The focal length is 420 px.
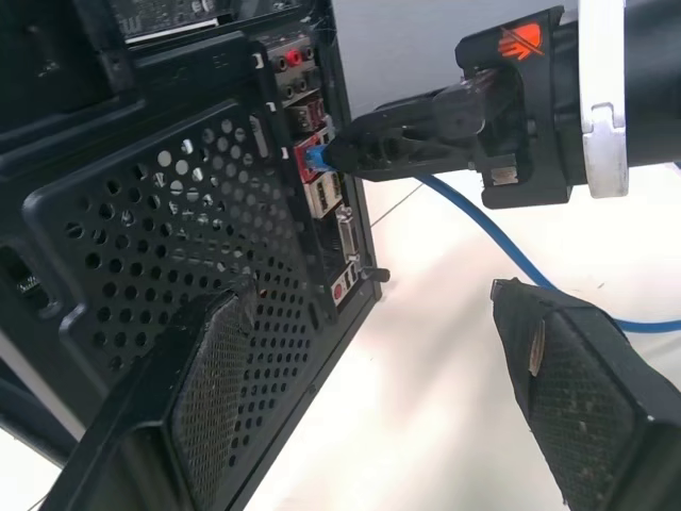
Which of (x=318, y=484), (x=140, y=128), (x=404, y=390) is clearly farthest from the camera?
(x=404, y=390)

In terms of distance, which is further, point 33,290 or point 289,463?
point 289,463

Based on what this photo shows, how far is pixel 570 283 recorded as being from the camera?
0.272 meters

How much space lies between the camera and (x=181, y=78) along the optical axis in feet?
0.463

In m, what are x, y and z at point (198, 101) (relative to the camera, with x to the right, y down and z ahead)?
(-0.051, -0.056, 0.148)

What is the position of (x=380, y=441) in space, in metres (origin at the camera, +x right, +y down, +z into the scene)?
(0.020, 0.092, 0.210)

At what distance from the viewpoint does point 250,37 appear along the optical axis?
0.166 meters

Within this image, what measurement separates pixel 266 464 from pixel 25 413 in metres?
0.162

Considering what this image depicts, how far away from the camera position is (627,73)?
0.357ft

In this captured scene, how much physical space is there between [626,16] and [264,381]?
186mm

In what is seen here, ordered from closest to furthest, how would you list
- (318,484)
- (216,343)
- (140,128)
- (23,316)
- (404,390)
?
(216,343) → (23,316) → (140,128) → (318,484) → (404,390)

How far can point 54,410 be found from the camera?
0.121m

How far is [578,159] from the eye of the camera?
0.412 ft

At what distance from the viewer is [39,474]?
227 mm

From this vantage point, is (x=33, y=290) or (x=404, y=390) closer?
(x=33, y=290)

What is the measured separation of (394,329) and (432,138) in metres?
0.152

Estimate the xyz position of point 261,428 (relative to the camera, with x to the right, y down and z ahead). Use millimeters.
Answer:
(-38, 81, 197)

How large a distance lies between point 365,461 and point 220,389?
0.489 ft

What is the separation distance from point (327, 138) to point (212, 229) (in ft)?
0.295

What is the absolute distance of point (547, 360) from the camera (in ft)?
0.246

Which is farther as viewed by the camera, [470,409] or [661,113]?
[470,409]

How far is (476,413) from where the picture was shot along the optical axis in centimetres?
21.1

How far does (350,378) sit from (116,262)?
0.157m
